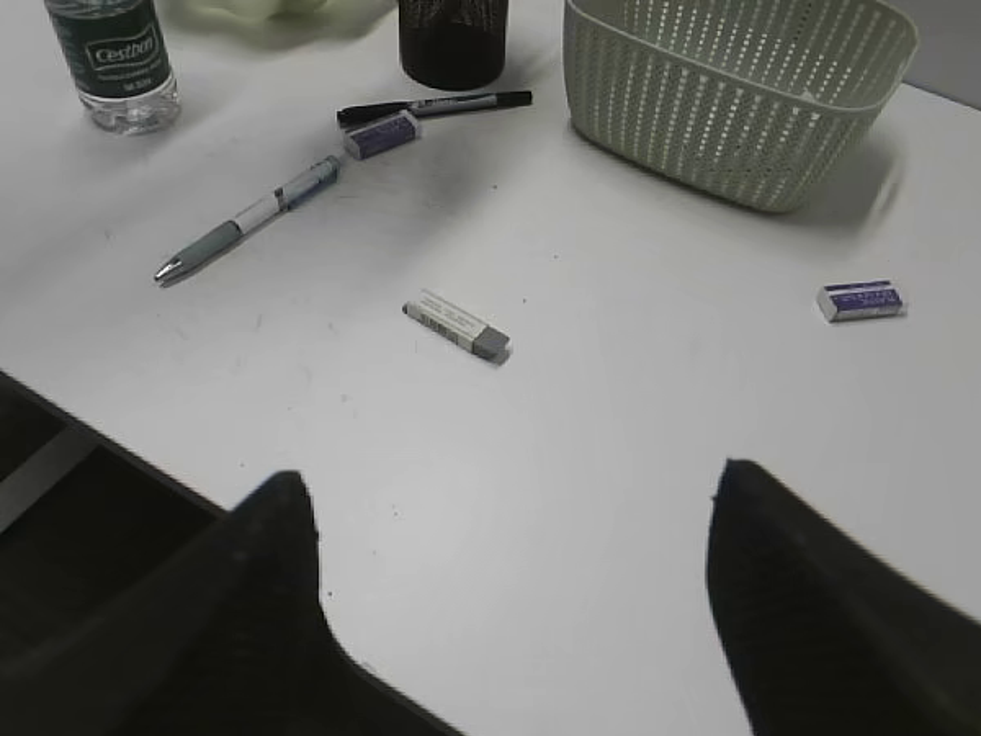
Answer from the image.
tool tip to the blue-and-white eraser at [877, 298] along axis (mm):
327
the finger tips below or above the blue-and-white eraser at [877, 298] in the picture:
below
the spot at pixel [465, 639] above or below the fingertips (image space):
below
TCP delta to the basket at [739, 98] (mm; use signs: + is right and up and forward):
130, 21, 366
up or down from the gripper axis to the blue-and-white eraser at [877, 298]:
down
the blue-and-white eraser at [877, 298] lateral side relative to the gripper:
right
